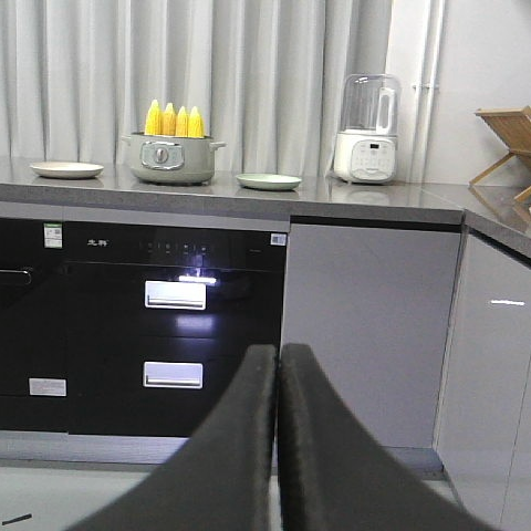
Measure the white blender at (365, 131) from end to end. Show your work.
Real span ≈ 35.7 cm
Edges: (363, 181), (368, 74)
Apparent span = sqrt((368 - 363)^2 + (181 - 74)^2) = 107 px
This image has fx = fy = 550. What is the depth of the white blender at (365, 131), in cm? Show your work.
Distance = focal length * real span / apparent span = 550 * 35.7 / 107 = 183.5 cm
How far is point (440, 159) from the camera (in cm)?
206.2
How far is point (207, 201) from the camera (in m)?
1.428
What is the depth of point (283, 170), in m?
2.074
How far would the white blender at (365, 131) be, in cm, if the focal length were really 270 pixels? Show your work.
Distance = focal length * real span / apparent span = 270 * 35.7 / 107 = 90.1 cm
